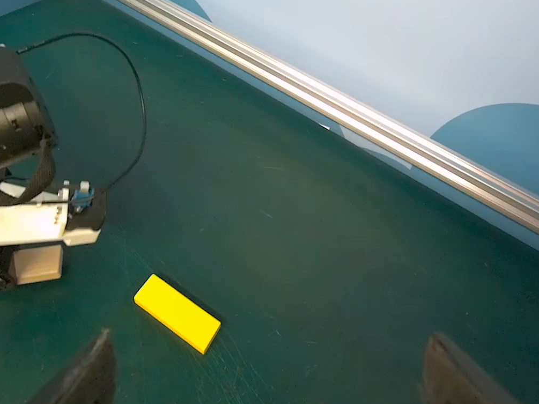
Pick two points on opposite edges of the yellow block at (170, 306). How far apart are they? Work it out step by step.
Physical span ≈ 9.4 cm
Edge pixels: (143, 286), (213, 339)
Span in the image = √((213 - 143)² + (339 - 286)²) = 88 px
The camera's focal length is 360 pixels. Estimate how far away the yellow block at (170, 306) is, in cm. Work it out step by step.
Distance from the camera = focal length × physical span / span in the image = 360 × 9.4 / 88 = 38.5 cm
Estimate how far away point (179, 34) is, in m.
0.651
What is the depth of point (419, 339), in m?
0.422
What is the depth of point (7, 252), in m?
0.309
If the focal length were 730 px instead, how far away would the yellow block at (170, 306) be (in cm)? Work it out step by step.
Distance from the camera = focal length × physical span / span in the image = 730 × 9.4 / 88 = 78.0 cm
